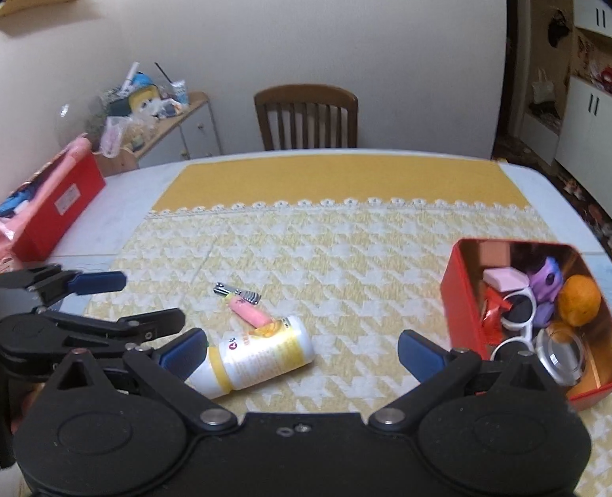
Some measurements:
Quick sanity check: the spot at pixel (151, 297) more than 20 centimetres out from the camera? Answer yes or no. Yes.
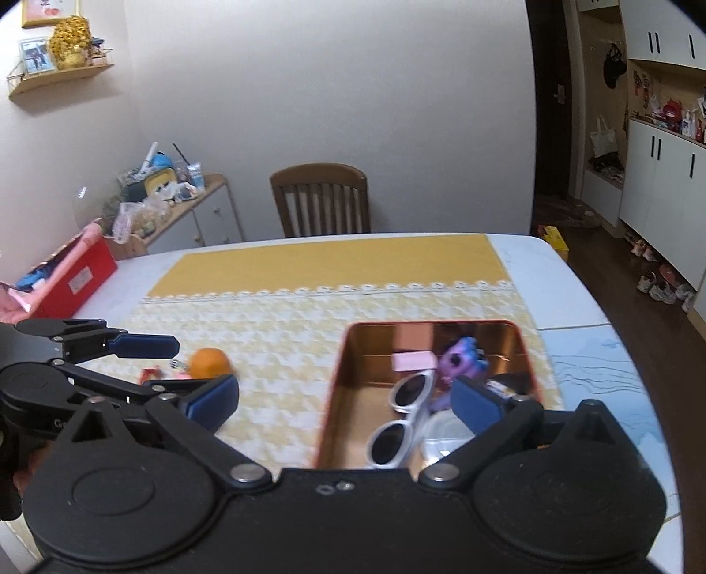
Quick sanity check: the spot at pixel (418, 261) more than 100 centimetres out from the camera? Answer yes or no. No.
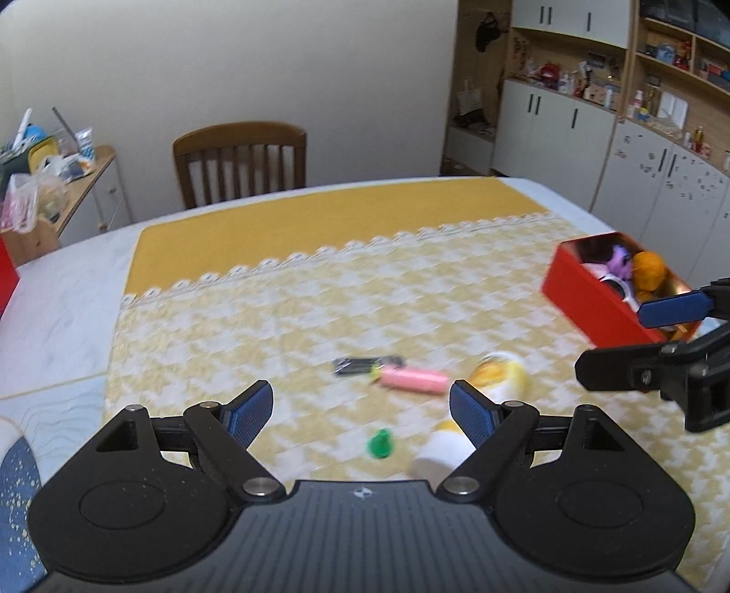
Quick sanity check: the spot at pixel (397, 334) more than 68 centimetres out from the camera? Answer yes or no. No.
